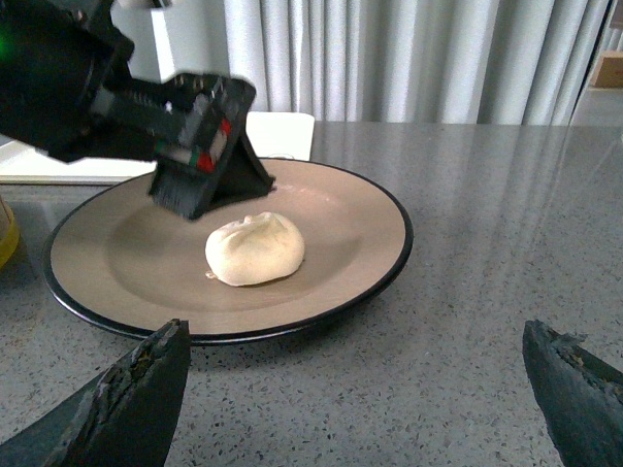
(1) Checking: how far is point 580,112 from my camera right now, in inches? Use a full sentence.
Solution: Seen from the camera, point 580,112 lies at a depth of 26.2 in.
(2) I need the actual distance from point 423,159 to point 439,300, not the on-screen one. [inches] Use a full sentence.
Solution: A straight line from point 423,159 to point 439,300 would be 11.4 in long.
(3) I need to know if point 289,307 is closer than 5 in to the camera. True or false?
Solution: false
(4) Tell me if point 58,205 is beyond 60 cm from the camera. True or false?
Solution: false
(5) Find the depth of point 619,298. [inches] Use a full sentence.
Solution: From the viewpoint of this photo, point 619,298 is 10.9 in away.
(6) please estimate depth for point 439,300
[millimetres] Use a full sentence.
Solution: The camera sees point 439,300 at a depth of 274 mm.
